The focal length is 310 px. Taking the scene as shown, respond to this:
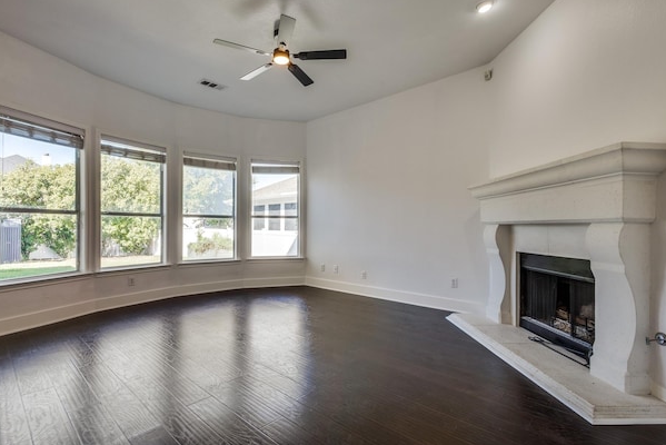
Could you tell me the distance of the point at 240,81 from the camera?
4.21 metres

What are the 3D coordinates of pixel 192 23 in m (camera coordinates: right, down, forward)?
(-1.38, -1.94, 2.98)

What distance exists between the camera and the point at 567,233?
2.67 m

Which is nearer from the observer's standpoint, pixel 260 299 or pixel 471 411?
pixel 471 411

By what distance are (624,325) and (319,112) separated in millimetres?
4835

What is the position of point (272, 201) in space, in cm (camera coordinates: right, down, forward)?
(-117, -40, 592)

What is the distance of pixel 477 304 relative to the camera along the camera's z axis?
3.93m

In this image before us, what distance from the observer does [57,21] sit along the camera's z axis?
2.93m

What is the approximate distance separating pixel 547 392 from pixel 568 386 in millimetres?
152

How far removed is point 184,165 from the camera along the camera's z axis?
202 inches

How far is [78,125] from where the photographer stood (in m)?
3.82

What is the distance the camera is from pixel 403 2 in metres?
2.76

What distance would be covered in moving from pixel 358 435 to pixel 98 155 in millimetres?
4541

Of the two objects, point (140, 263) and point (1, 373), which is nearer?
point (1, 373)

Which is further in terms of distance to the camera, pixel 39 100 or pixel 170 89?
pixel 170 89

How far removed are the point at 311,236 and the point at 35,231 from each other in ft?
12.9

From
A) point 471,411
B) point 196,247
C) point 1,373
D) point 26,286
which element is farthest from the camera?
point 196,247

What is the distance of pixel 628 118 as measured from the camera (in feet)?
7.24

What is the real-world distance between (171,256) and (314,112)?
344 cm

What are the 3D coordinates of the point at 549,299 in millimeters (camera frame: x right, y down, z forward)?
(2089, 747, 3035)

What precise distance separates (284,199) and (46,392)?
4348 millimetres

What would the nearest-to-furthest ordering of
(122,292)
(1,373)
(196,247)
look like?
(1,373) → (122,292) → (196,247)

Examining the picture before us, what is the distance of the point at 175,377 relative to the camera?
2.35 meters
